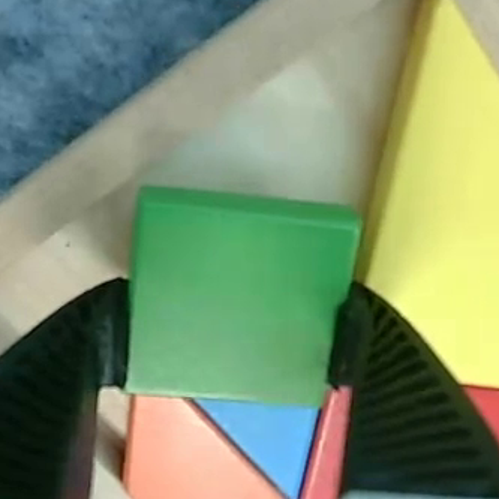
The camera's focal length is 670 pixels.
In the real world, how wide is the green square at column 237, row 295 (centimeters)?
=> About 3.4cm, judging by the image.
dist the wooden tray at column 207, row 86 to the green square at column 237, row 295 (centimeters)?
=> Around 3.4cm.
Quick one: depth of the green square at column 237, row 295 (centimeters)?
=> About 10.9cm.
